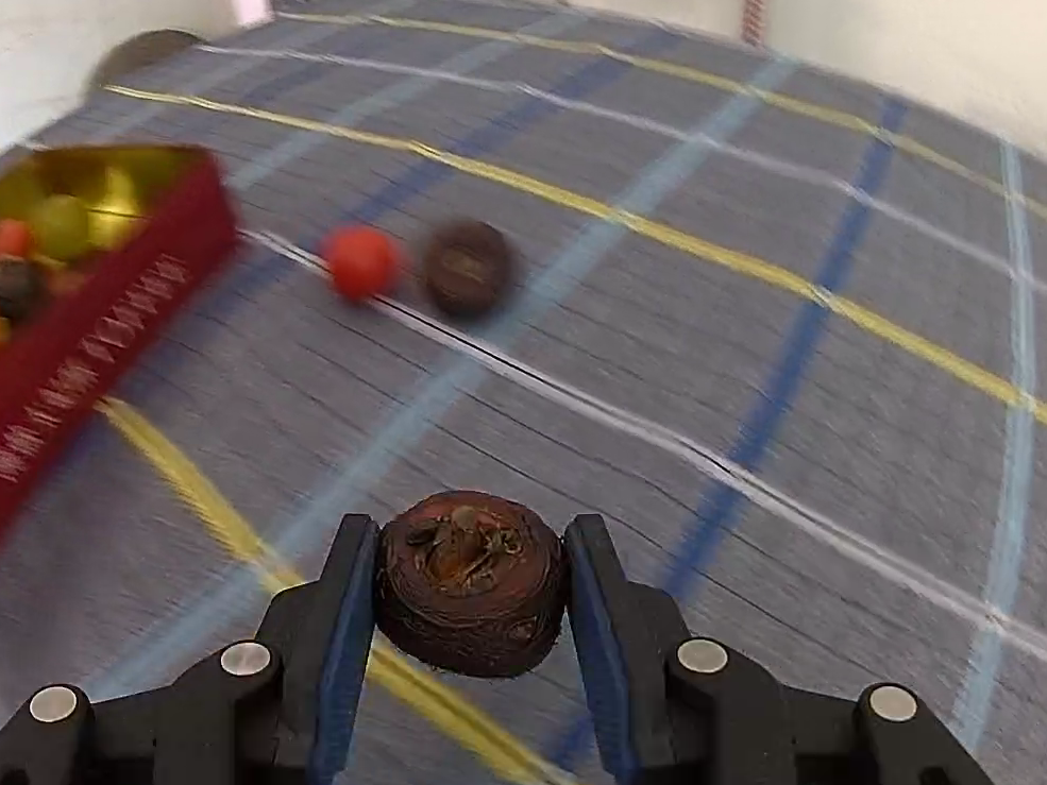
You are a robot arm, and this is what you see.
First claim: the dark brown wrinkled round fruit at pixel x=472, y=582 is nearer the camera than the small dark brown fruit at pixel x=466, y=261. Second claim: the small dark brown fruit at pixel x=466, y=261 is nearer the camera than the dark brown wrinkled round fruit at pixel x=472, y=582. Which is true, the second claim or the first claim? The first claim
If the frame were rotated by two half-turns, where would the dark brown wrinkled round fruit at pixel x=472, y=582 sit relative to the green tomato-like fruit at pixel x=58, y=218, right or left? Right
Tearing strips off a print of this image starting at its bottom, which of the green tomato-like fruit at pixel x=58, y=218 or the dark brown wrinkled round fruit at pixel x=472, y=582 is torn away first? The dark brown wrinkled round fruit
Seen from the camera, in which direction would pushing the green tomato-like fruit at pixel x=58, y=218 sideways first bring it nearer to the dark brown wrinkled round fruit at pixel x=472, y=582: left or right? Right
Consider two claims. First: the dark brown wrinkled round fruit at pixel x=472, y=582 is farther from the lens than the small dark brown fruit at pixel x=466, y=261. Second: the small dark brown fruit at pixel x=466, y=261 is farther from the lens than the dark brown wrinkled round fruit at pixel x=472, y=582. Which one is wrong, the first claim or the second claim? The first claim
